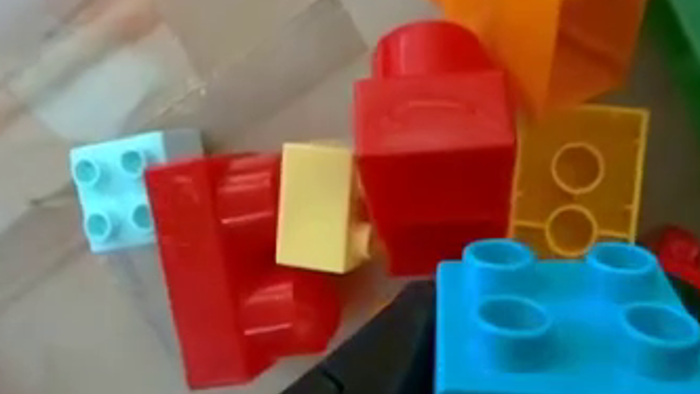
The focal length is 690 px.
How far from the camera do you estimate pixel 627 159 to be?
0.16 metres

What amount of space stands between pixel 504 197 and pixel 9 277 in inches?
7.82

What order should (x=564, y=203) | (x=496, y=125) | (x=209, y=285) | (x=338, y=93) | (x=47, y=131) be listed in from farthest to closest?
1. (x=47, y=131)
2. (x=338, y=93)
3. (x=209, y=285)
4. (x=564, y=203)
5. (x=496, y=125)

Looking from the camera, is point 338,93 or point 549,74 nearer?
point 549,74

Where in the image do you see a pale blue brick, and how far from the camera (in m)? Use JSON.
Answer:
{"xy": [117, 192], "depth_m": 0.214}

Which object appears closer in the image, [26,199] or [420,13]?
[420,13]

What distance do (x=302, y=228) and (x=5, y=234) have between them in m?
0.14

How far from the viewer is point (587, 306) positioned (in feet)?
0.27

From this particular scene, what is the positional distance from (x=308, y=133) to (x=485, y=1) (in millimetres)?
87

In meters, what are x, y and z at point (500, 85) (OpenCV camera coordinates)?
(0.030, -0.022, 0.134)

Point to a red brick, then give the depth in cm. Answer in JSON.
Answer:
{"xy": [433, 163], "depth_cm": 13.5}

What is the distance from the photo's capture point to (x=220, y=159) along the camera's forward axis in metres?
0.20

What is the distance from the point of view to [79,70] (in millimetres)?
248

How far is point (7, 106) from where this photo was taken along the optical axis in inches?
10.27

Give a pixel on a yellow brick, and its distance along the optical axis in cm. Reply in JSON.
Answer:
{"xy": [578, 178], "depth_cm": 16.2}

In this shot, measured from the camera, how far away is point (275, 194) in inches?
7.40

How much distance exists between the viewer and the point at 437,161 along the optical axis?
0.439 feet

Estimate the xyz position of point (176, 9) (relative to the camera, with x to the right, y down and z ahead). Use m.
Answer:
(-0.054, -0.060, 0.232)

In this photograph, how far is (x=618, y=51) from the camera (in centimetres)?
15.0
